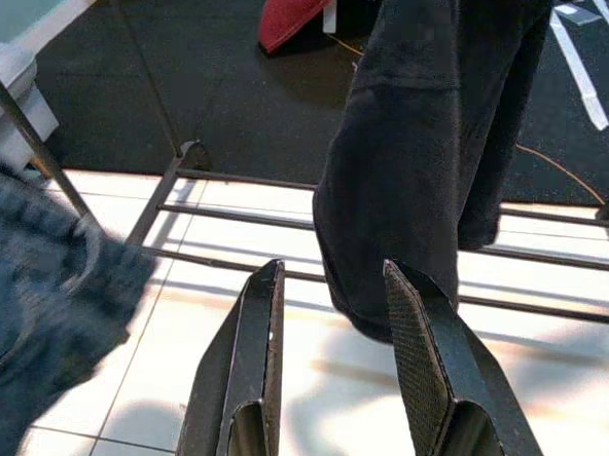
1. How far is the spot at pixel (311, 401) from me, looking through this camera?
28.6 in.
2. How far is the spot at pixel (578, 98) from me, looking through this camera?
47.9 in.
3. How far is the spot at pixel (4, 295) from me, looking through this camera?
9.3 in.
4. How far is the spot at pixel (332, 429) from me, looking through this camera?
27.6 in.
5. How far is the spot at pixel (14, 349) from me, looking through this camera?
9.3 in.
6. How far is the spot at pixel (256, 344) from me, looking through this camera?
3.1 in.
